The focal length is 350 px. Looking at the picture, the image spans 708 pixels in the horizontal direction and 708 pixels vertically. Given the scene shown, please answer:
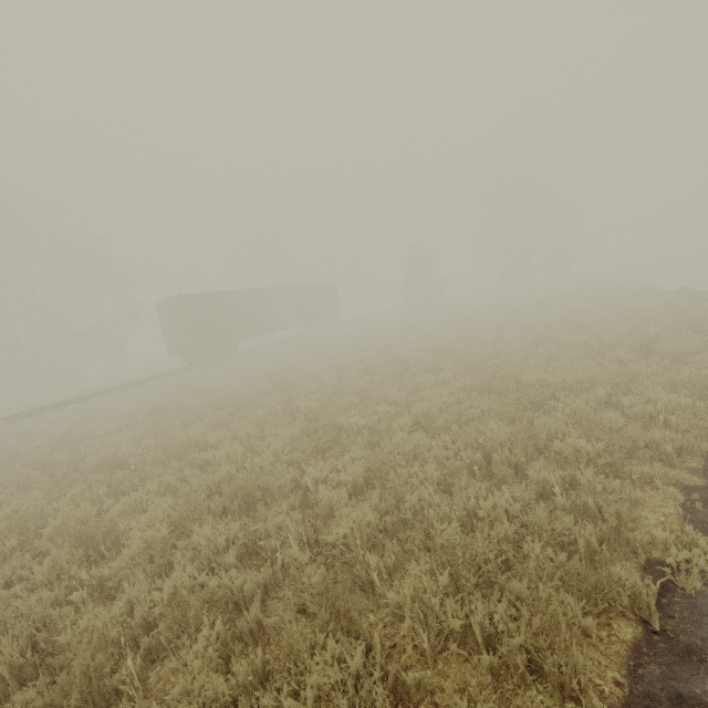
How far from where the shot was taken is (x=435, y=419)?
7.17m

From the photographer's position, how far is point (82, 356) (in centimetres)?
3172

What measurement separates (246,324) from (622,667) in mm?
26586

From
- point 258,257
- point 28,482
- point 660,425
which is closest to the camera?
point 660,425

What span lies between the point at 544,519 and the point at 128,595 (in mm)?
4648

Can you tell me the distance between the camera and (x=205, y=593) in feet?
11.0

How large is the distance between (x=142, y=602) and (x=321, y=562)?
184cm

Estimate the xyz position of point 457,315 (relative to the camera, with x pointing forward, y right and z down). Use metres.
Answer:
(24.36, 7.12, -2.63)

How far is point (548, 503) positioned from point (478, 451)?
1.19 meters

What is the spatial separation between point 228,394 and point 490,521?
12935 millimetres

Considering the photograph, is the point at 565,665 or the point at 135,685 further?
the point at 135,685

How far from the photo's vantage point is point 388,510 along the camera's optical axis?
465 cm

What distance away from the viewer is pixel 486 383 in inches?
329

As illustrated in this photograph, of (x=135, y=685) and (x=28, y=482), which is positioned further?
(x=28, y=482)

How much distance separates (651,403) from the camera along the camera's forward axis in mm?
5797

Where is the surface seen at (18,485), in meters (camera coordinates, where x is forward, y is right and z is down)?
(8.38, -7.95, 3.10)

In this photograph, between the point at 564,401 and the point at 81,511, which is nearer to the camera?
the point at 81,511

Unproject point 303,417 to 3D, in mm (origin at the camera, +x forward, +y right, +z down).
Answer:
(9141, -1300, 1642)

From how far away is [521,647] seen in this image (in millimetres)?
2609

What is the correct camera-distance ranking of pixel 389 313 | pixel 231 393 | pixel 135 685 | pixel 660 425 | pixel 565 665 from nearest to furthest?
pixel 565 665 → pixel 135 685 → pixel 660 425 → pixel 231 393 → pixel 389 313
